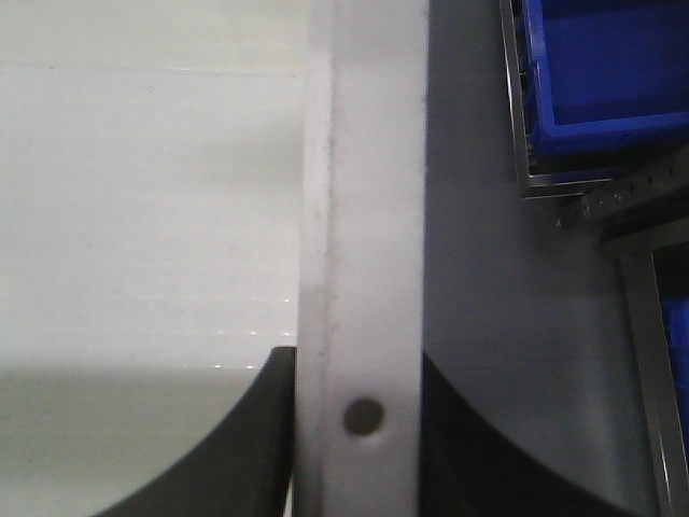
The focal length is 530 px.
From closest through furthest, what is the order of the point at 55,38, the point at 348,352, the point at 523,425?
the point at 348,352 < the point at 55,38 < the point at 523,425

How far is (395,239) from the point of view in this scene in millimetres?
79

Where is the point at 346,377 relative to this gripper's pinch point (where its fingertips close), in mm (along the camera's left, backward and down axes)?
(0, 44, -10)

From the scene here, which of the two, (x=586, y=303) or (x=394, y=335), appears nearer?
(x=394, y=335)

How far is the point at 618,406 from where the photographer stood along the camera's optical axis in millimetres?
997

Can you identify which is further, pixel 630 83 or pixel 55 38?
pixel 630 83

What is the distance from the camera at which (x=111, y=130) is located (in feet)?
1.00

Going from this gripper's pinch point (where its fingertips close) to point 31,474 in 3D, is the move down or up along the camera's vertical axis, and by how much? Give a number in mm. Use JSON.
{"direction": "down", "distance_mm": 94}

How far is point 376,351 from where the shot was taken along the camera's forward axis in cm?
7.7

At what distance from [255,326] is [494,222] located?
856mm

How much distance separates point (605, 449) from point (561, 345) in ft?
0.66

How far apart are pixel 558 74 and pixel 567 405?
62.5 cm

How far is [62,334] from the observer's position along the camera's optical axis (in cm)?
29.6

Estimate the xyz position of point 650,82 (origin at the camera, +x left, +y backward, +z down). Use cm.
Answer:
(-57.3, -100.9, -29.8)

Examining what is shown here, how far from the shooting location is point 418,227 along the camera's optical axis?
3.12 inches

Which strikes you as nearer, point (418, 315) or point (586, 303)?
point (418, 315)

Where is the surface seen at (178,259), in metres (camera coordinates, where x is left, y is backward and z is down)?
(0.093, -0.298, 0.010)

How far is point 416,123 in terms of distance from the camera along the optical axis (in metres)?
0.08

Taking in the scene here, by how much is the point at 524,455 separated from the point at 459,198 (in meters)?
1.03

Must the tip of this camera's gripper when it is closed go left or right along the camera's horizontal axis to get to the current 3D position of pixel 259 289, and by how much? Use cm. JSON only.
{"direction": "left", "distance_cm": 4.7}

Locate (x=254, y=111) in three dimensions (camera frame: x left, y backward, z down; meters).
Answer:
(0.051, -0.304, -0.074)

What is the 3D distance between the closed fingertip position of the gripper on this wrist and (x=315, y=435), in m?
0.04

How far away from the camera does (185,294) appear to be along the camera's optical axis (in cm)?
29.7

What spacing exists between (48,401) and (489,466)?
28.9 centimetres

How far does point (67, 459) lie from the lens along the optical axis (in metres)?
0.29

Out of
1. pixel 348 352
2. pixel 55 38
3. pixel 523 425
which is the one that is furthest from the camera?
pixel 523 425

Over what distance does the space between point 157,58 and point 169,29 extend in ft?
0.11
